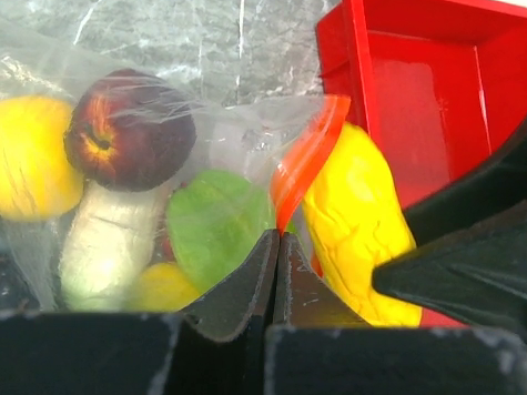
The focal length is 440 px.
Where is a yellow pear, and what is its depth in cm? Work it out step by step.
Pixel: (4, 143)
Edge pixels: (6, 99), (20, 220)
Span in the image = sqrt((20 - 6)^2 + (220 - 99)^2) = 122 px
Actual span ≈ 7.5 cm
Distance = focal length * actual span / span in the image = 440 * 7.5 / 122 = 27.0 cm
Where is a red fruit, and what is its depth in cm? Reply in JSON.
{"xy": [130, 137], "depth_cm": 26.8}
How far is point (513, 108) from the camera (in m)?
0.535
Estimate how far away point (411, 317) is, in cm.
21.2
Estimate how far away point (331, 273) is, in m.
0.209
